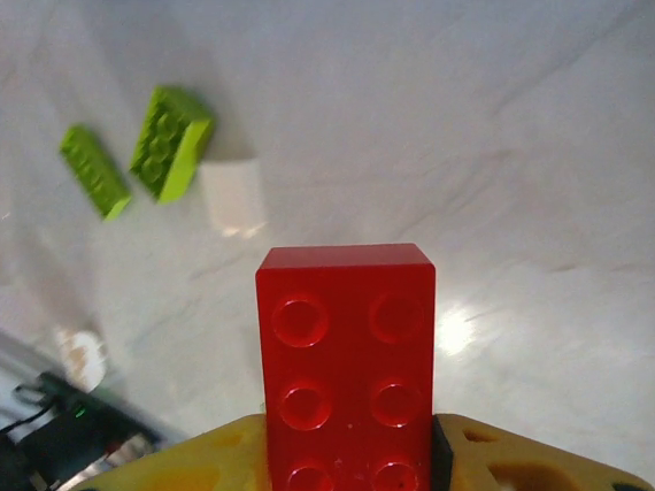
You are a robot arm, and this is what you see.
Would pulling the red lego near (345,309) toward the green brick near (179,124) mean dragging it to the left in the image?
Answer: yes
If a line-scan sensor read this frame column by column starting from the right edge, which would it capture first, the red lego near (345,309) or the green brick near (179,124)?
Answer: the red lego
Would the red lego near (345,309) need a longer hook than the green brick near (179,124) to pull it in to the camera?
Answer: no
